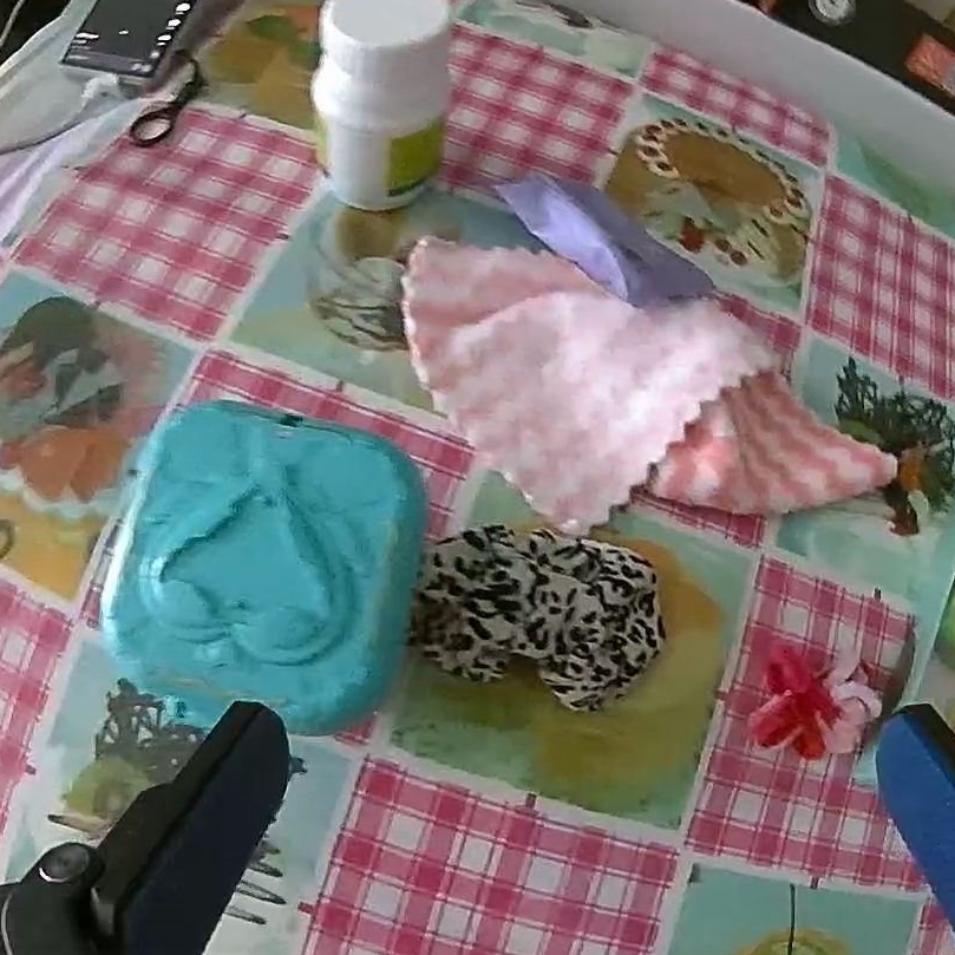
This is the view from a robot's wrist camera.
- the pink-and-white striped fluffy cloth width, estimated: 87 mm
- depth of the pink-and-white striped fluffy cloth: 285 mm
